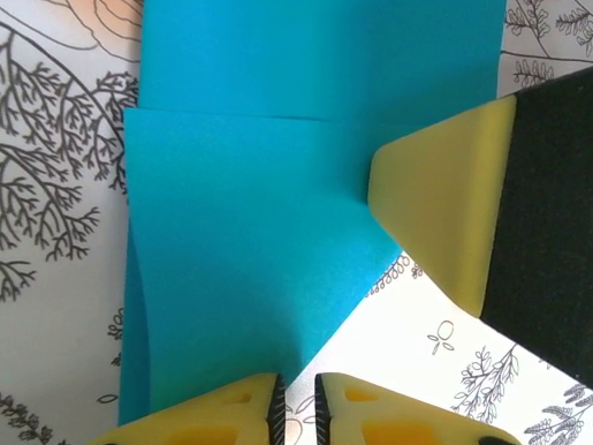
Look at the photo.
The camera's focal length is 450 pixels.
Is distance camera to the point at (9, 353) smaller than 0.2 m? Write 1 for yes and 0 for no.
1
Is the point at (365, 436) or is the sheet at (264, 123) the farther one from the camera?
sheet at (264, 123)
depth from camera for the point at (303, 143)
Give it in m. Digits only.
0.096
What distance is the point at (432, 367) from the camera at (m)? Digits only.
0.122
Now find how far the sheet at (264, 123) is from the point at (249, 7). Give it in m. Digits only.
0.023
Depth estimate for the point at (249, 7), please. Give it in m. Digits only.
0.088
